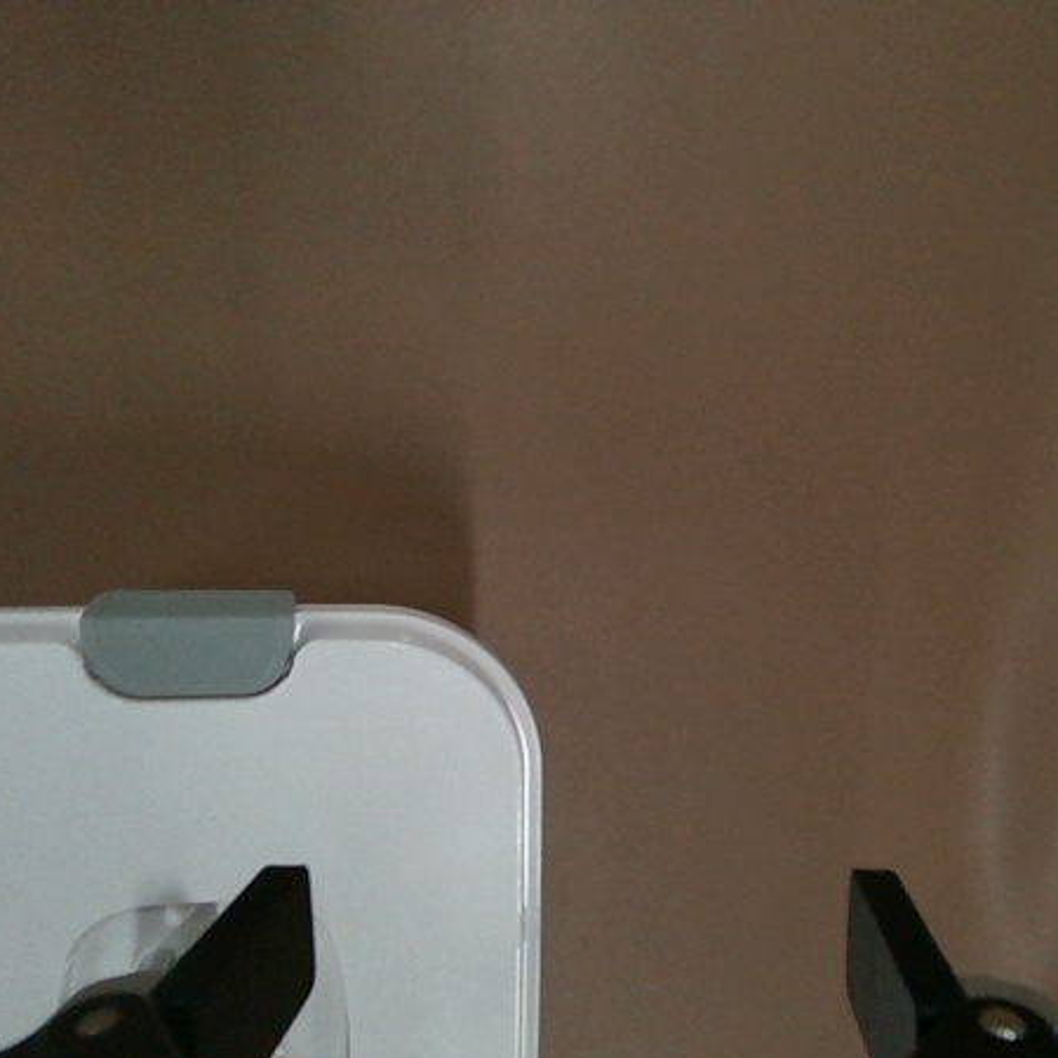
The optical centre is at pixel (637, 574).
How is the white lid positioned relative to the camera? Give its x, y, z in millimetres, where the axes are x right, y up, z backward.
(-195, -77, -301)
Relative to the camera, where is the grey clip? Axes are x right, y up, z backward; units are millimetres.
(-158, -23, -295)
